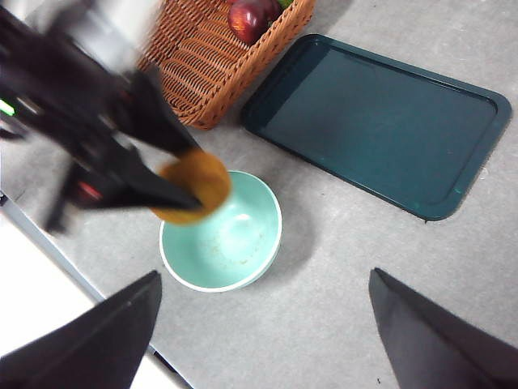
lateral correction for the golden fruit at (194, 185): left
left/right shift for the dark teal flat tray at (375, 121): right by 5 inches
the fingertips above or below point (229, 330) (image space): above
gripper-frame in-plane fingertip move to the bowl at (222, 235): left by 2 inches, then down by 5 inches
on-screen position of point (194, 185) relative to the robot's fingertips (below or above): above
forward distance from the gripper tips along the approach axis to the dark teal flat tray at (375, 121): 12 inches
